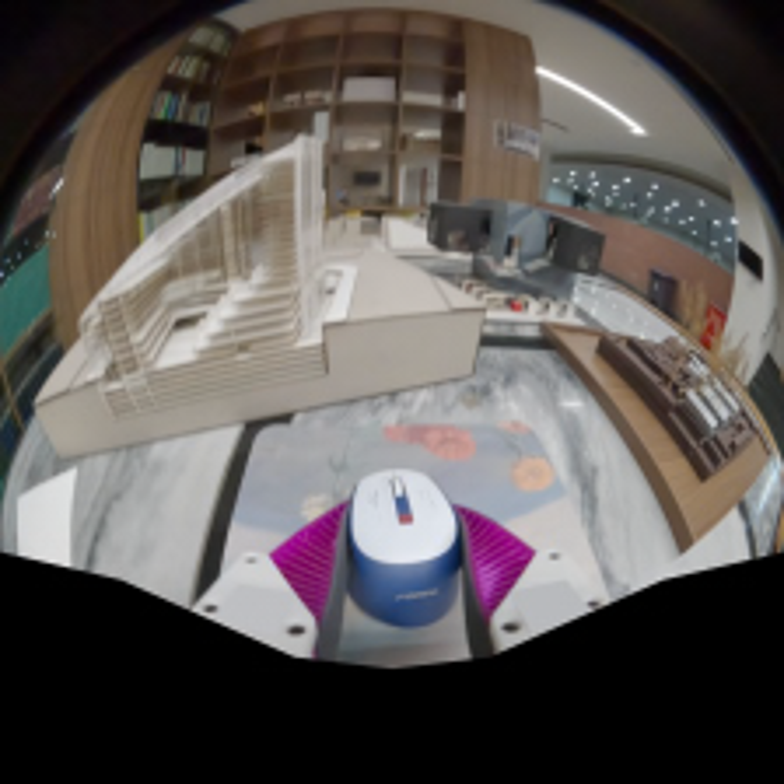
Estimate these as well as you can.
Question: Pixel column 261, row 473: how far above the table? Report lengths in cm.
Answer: Approx. 0.0 cm.

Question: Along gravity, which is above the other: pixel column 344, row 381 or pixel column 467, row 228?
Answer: Pixel column 467, row 228.

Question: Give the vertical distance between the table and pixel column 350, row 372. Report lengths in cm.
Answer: Approx. 3.4 cm.

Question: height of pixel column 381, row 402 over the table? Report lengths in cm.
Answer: Approx. 0.0 cm.

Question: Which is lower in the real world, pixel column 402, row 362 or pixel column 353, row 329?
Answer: Pixel column 402, row 362.

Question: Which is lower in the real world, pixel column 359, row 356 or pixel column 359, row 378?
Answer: Pixel column 359, row 378.

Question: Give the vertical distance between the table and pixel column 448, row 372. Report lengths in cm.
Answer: Approx. 1.5 cm.

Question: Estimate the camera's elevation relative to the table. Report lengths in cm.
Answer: Approx. 19.1 cm.

